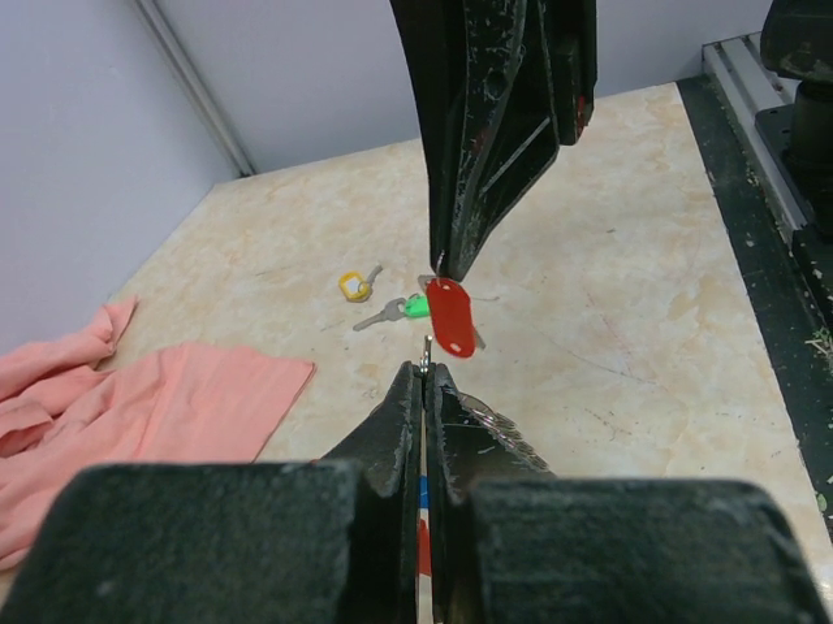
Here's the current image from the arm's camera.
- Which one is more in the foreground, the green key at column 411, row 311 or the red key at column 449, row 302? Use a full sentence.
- In the depth comparison of the green key at column 411, row 311 and the red key at column 449, row 302, the closer one is the red key.
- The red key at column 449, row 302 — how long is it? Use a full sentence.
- The true length of the red key at column 449, row 302, not its pixel size, is 0.036 meters.
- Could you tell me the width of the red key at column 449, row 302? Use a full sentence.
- The true width of the red key at column 449, row 302 is 0.017 meters.
